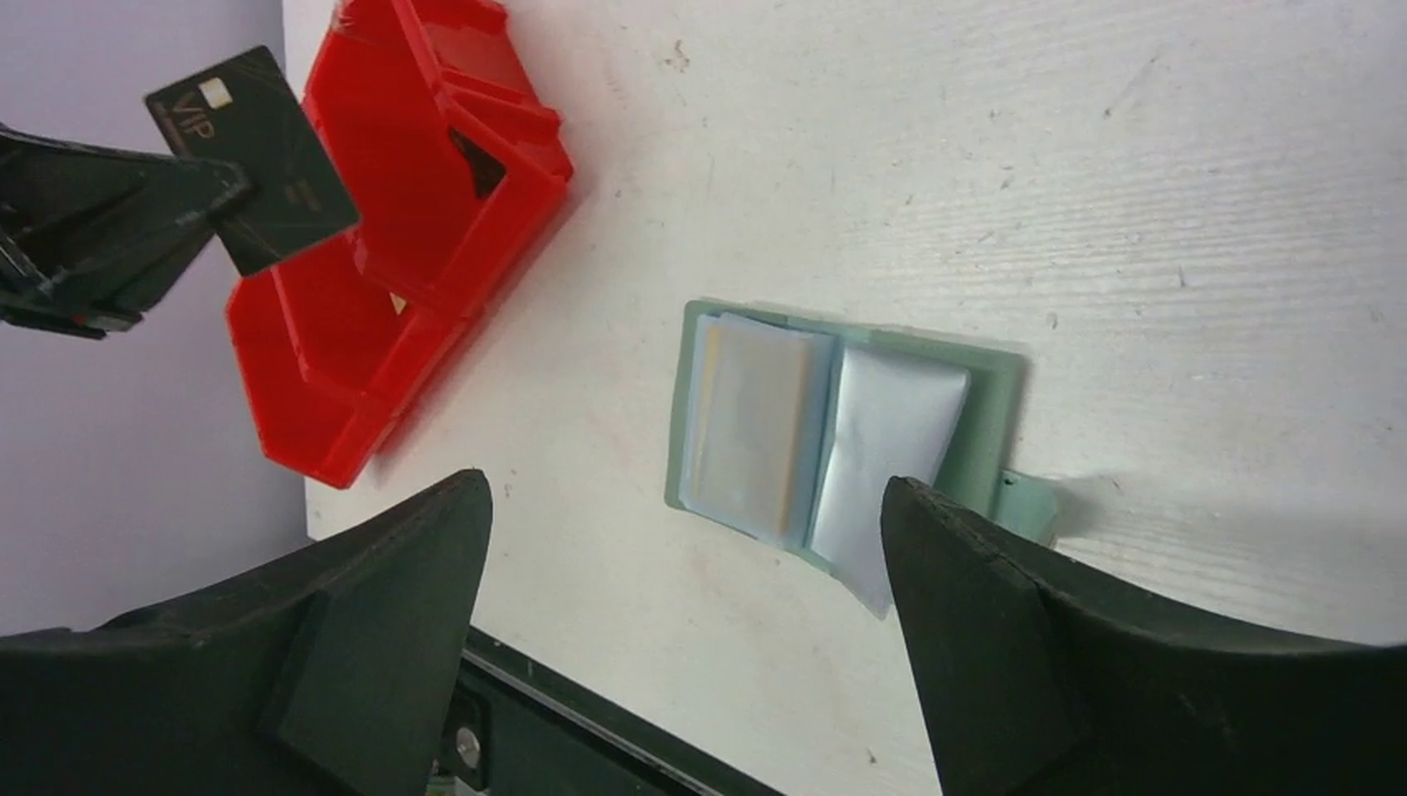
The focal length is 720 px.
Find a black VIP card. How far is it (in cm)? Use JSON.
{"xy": [226, 115], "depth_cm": 29.5}
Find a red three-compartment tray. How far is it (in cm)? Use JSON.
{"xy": [417, 261], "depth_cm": 43.2}
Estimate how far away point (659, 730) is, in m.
0.39
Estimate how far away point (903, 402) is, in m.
0.28
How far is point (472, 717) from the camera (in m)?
0.51
